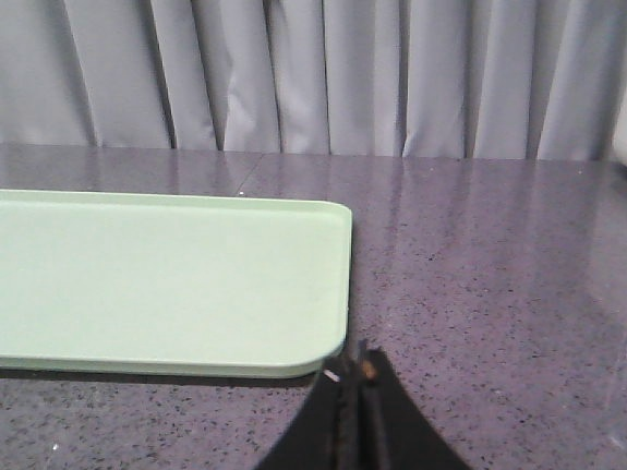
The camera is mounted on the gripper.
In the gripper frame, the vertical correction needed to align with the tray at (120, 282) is 7.8 cm down.
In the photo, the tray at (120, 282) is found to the left of the gripper.
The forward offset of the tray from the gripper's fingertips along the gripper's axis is 23.4 cm.
